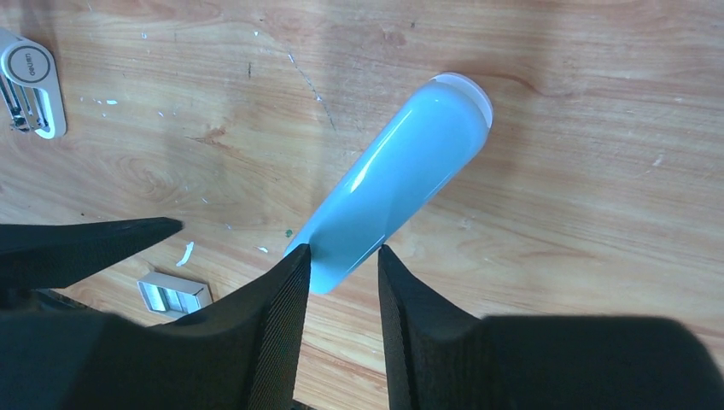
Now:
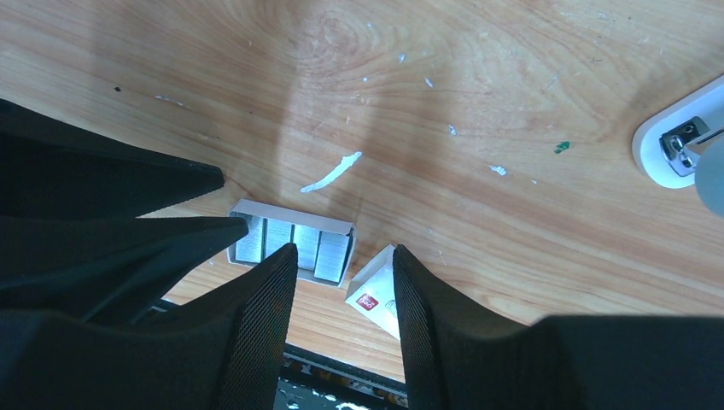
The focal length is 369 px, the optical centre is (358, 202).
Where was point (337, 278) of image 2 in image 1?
hidden
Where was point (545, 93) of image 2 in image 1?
[262, 201]
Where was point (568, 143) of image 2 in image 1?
[291, 231]
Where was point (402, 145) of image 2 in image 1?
[209, 237]
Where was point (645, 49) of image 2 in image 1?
[300, 170]
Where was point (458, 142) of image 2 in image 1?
[235, 233]
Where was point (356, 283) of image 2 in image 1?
hidden
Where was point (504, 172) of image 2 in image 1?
[266, 251]
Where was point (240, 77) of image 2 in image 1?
[126, 204]
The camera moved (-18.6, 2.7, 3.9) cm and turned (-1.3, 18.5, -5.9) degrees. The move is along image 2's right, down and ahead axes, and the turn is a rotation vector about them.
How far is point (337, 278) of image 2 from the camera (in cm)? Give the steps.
Same point in image 1: hidden, so can't triangulate
Depth ≈ 17.2 cm
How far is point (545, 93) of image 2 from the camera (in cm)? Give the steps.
Same point in image 1: (262, 201)
Lens distortion: small
With the camera's turn undone = (262, 201) rotated by (1.3, -18.5, 5.9) degrees = (119, 174)
Parallax in x = 119 − 545 = -426 px
Pixels from centre = 119 − 358 = -239 px
Depth = (focal length × move right − pixels from centre × move ahead) ÷ parallax = (369 × (-18.6) − (-239) × 3.9) ÷ (-426) = (-6863.4 − (-932.1)) ÷ (-426) = -5931.3 ÷ (-426) = 13.9 cm
